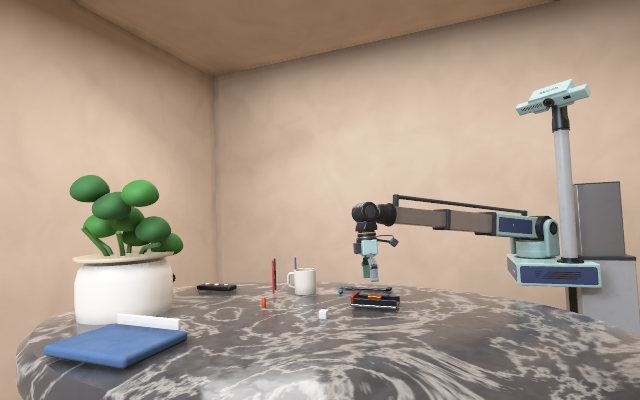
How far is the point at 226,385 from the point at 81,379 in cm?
32.1

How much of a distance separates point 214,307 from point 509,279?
2.423 metres

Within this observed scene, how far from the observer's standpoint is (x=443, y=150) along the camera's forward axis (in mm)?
3000

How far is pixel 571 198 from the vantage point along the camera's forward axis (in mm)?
1398

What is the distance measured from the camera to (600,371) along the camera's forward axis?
26.43 inches

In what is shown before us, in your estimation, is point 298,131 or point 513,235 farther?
point 298,131

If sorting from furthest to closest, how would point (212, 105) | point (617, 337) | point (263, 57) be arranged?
point (212, 105) > point (263, 57) > point (617, 337)

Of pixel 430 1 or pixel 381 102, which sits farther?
pixel 381 102

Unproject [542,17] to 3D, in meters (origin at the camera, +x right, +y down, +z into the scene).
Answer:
(1.732, -1.420, 2.759)

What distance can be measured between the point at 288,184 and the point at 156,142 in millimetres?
1253

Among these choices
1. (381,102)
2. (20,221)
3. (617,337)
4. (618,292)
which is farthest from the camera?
(381,102)

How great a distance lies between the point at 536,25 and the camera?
2.772 m

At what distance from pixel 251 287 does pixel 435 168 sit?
6.664ft

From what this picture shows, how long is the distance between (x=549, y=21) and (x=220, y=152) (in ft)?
10.454

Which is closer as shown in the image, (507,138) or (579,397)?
(579,397)

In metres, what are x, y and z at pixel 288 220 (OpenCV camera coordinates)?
(-0.313, 0.204, 3.524)

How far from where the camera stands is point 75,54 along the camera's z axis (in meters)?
2.512

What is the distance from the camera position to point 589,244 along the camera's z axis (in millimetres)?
1440

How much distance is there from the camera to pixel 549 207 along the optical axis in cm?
270.1

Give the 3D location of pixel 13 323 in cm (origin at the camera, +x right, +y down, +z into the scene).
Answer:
(-180.4, 72.7, 208.7)

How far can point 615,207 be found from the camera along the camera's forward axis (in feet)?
4.631

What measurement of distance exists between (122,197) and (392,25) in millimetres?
2677

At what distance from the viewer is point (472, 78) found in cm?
293.3
